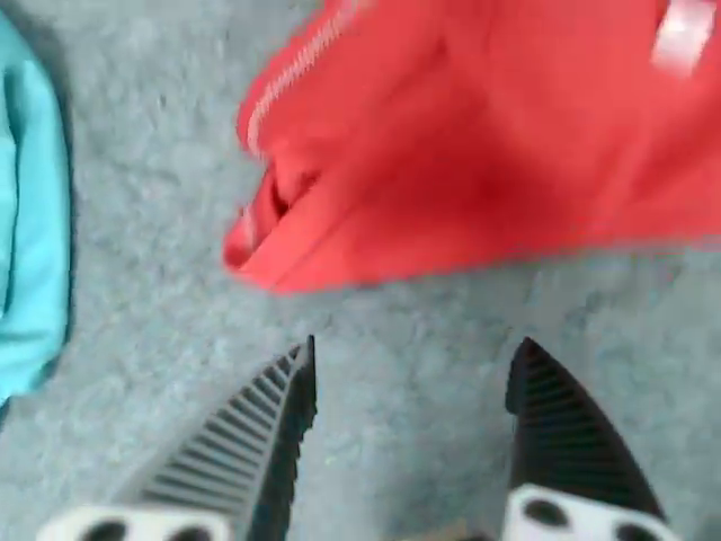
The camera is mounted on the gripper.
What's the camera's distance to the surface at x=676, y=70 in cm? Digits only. 18.4
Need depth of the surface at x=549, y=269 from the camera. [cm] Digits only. 20.6
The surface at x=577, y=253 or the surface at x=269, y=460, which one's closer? surface at x=269, y=460
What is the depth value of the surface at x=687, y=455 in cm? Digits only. 22.1
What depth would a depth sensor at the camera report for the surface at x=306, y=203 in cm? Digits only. 19.8
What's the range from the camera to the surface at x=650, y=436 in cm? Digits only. 21.9
